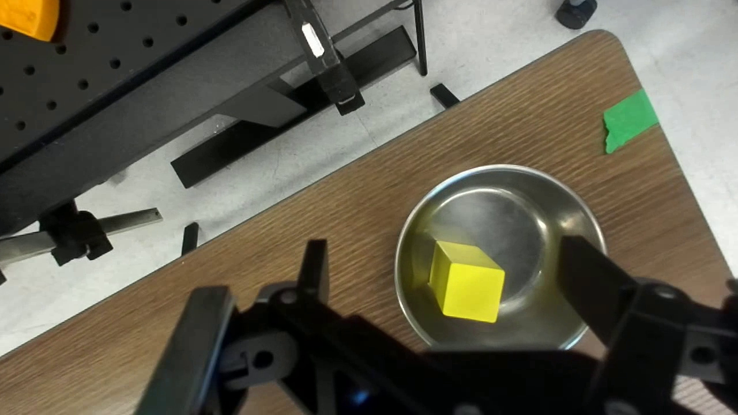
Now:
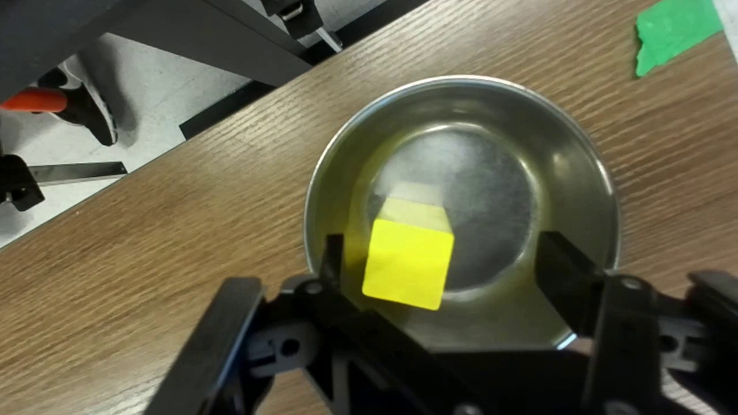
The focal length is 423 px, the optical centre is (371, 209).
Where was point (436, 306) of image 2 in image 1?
[494, 320]
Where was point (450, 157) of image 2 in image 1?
[481, 210]
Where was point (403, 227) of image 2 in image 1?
[470, 267]
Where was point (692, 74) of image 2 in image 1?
[642, 150]
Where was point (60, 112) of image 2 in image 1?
hidden
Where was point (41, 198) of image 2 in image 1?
[110, 247]
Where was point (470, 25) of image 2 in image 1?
[492, 118]
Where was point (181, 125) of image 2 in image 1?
[172, 163]
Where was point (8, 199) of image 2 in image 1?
[88, 251]
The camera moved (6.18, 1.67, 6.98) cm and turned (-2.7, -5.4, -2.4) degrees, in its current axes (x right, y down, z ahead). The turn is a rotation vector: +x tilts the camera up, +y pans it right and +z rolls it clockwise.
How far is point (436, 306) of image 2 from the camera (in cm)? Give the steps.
Match in image 1: (494, 320)
Lens distortion: small
With the camera's turn undone = (494, 320) rotated by (2.7, 5.4, 2.4) degrees = (532, 308)
Disparity in x = 532 - 436 = 96 px
Pixels from centre = 532 - 371 = 161 px
Depth = (focal length * move right - pixels from centre * move ahead) / disparity = (423 * 6.18 - 161 * 6.98) / 96 = (2614.14 - 1123.78) / 96 = 1490.36 / 96 = 15.5 cm
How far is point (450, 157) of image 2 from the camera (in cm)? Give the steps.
Match in image 1: (481, 210)
Lens distortion: small
With the camera's turn undone = (481, 210) rotated by (2.7, 5.4, 2.4) degrees = (525, 195)
Disparity in x = 525 - 450 = 75 px
Pixels from centre = 525 - 371 = 154 px
Depth = (focal length * move right - pixels from centre * move ahead) / disparity = (423 * 6.18 - 154 * 6.98) / 75 = (2614.14 - 1074.92) / 75 = 1539.22 / 75 = 20.5 cm
